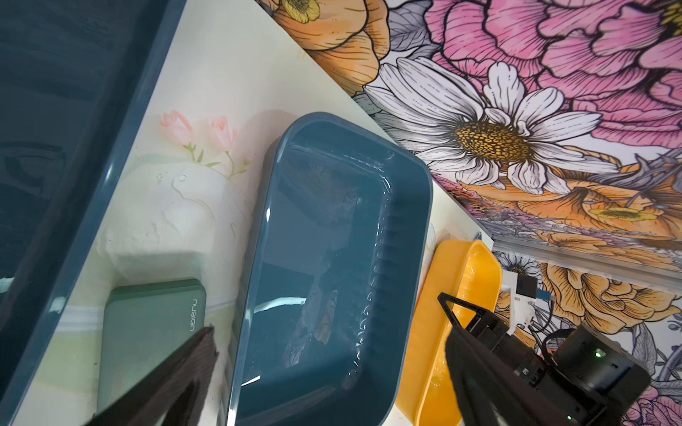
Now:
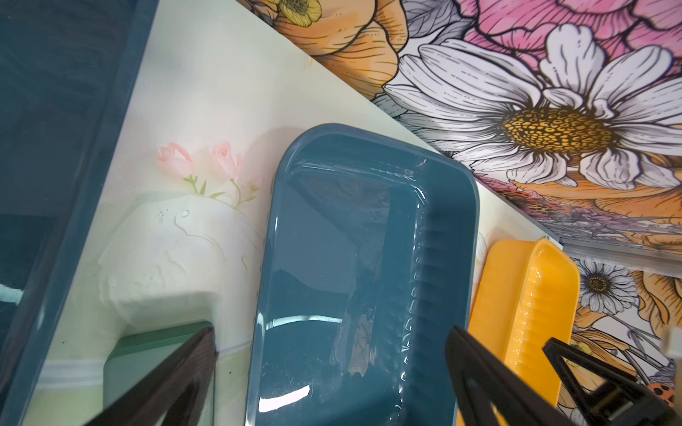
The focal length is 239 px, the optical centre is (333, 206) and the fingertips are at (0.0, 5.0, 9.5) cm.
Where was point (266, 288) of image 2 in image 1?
[259, 258]
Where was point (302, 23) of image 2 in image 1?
[300, 20]
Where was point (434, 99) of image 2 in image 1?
[404, 104]
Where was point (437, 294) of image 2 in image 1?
[394, 269]
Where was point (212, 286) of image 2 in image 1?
[202, 248]
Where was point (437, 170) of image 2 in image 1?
[403, 164]
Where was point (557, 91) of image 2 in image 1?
[494, 111]
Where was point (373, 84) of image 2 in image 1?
[355, 83]
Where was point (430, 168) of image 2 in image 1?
[397, 162]
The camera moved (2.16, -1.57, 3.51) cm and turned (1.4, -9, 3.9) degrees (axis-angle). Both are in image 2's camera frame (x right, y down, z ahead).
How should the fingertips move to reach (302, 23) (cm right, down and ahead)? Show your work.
In image 1: (300, 20)
Lens distortion: small
Corrected for the turn = (300, 20) rotated by (-1.4, 9, -3.9) degrees = (326, 33)
Parallax in x = 326 - 302 = 24 px
Pixels from centre = 326 - 333 = -7 px
Depth = (focal length * move right - pixels from centre * move ahead) / parallax = (239 * 2.16 - (-7) * 3.51) / 24 = (516.24 - (-24.57)) / 24 = 540.81 / 24 = 22.5 cm
Right of the camera: about -2.9 cm
Down from the camera: about -16.1 cm
Offset = (right, down, depth) - fingertips = (-2.9, -16.1, 22.5) - (0.0, 5.0, 9.5) = (-2.9, -21.1, 13.0) cm
Between the fingers? no
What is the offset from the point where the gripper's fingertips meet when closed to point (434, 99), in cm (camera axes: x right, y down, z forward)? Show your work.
In image 1: (404, 104)
Lens distortion: small
Corrected for the turn = (404, 104) rotated by (-1.4, 9, -3.9) degrees = (439, 99)
Parallax in x = 439 - 434 = 5 px, too small to triangulate
Depth by eye: about 26.3 cm
Right of the camera: about 11.1 cm
Down from the camera: about -11.0 cm
Offset = (right, down, depth) - fingertips = (11.1, -11.0, 26.3) - (0.0, 5.0, 9.5) = (11.1, -16.0, 16.8) cm
Between the fingers? no
